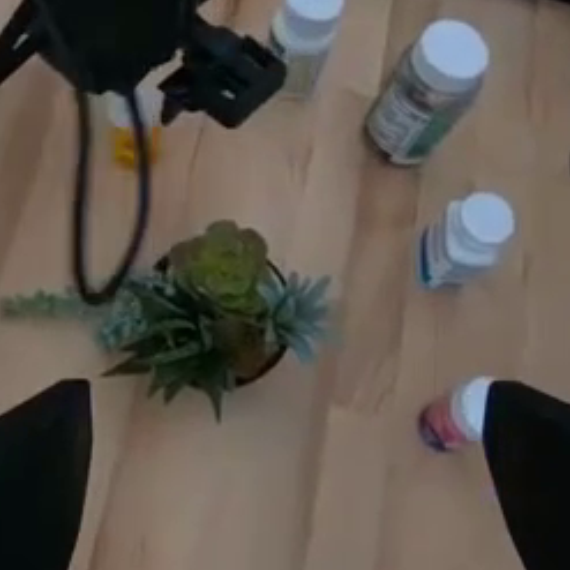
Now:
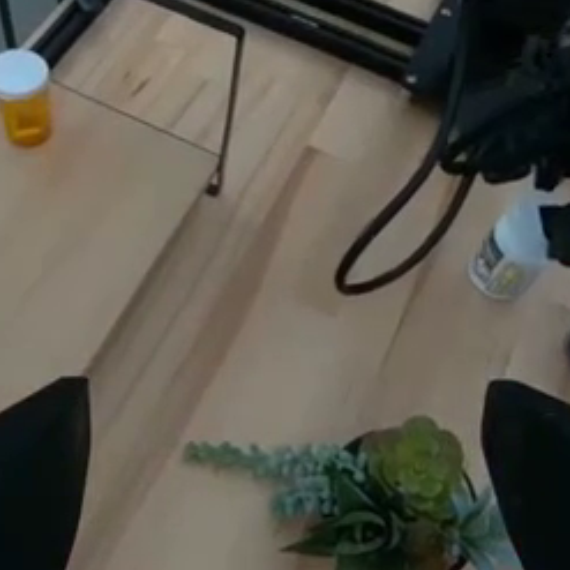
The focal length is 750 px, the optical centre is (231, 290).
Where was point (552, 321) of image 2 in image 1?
[347, 111]
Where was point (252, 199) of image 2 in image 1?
hidden
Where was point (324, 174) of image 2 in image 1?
hidden
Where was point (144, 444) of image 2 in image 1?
out of view
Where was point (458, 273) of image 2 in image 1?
hidden
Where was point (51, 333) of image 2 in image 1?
out of view
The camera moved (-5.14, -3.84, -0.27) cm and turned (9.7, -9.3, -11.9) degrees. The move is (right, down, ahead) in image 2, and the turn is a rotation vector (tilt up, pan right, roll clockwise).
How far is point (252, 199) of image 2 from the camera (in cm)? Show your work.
Match in image 1: hidden, so can't triangulate
Estimated depth: about 65.5 cm
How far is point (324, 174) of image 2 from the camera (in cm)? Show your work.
Match in image 1: hidden, so can't triangulate
Estimated depth: about 67.7 cm
